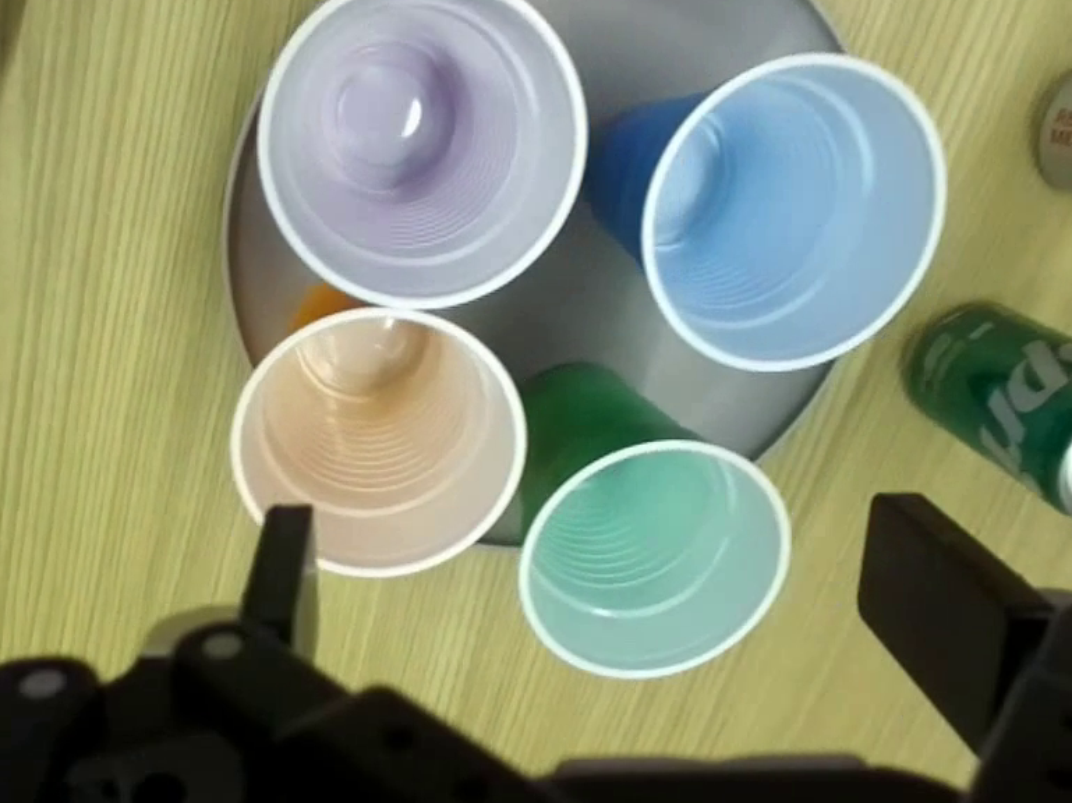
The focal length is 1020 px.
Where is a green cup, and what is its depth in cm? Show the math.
Location: (654, 562)
Edge pixels: (652, 677), (656, 409)
Apparent span = √((656 − 652)² + (677 − 409)²) = 268 px
Real span ≈ 9.8 cm
Depth = focal length × real span / apparent span = 1020 × 9.8 / 268 = 37.3 cm
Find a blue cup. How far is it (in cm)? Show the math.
Location: (796, 213)
Edge pixels: (731, 79), (832, 358)
Apparent span = √((832 − 731)² + (358 − 79)²) = 297 px
Real span ≈ 10.4 cm
Depth = focal length × real span / apparent span = 1020 × 10.4 / 297 = 35.7 cm
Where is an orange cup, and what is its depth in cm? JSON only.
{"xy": [377, 445], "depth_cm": 39.6}
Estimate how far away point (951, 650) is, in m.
0.14
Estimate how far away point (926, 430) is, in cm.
46.7
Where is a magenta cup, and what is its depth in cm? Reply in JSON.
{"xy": [421, 138], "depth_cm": 39.7}
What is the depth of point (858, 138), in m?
0.32
